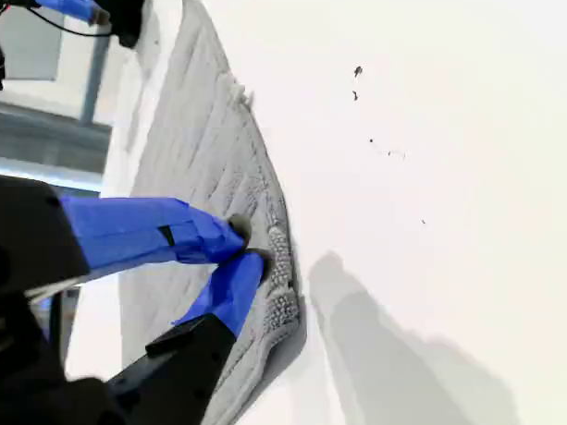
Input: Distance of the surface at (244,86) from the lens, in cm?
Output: 24.1 cm or so.
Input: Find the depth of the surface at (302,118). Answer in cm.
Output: The camera is 18.3 cm from the surface at (302,118).
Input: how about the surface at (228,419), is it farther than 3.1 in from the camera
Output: Yes
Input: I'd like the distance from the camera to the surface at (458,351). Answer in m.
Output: The surface at (458,351) sits about 0.105 m away.
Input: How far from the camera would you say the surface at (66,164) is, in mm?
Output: I'd estimate 2570 mm.
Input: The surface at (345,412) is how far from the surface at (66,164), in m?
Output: Around 2.801 m.
